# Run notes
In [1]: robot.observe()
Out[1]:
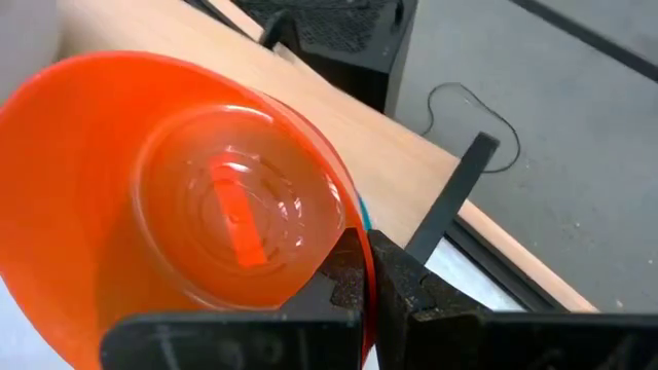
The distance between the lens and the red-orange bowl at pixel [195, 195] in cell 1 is 141 millimetres.
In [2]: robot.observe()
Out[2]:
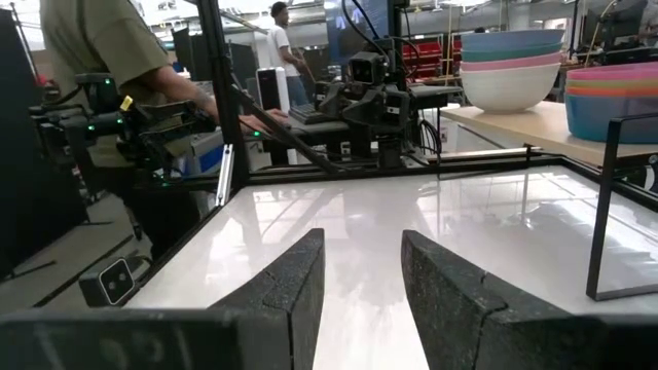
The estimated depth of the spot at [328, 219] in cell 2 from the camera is 593 millimetres.
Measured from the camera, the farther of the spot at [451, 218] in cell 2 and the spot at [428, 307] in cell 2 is the spot at [451, 218] in cell 2.
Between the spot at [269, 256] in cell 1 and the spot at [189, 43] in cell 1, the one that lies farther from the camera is the spot at [189, 43] in cell 1.
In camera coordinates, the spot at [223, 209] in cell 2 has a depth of 691 millimetres.
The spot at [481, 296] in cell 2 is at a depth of 63 millimetres.
